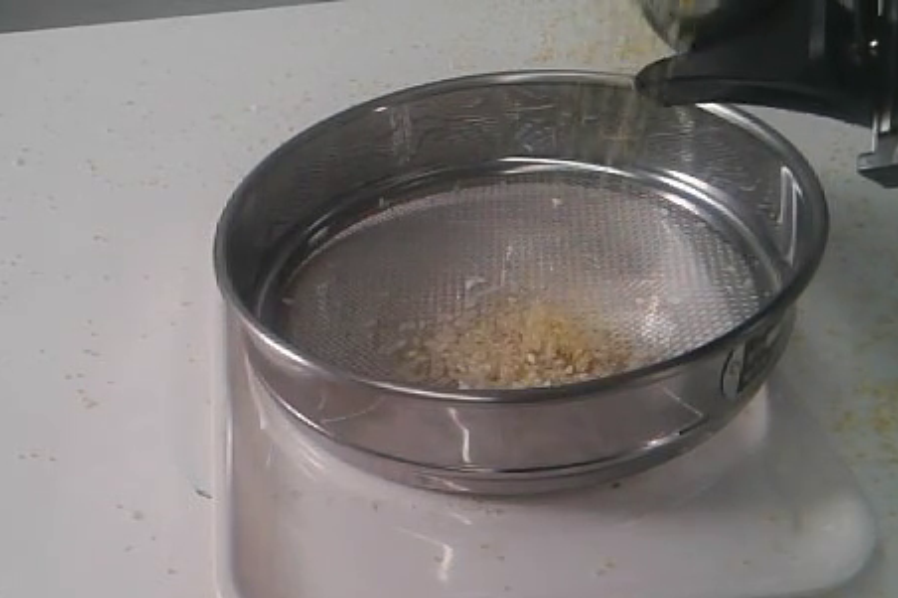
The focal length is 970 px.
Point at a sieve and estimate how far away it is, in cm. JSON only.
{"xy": [511, 426], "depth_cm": 28.0}
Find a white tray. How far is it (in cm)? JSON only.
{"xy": [511, 569], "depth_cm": 29.7}
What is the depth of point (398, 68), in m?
0.574
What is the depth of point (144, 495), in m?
0.334
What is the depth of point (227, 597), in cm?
29.6
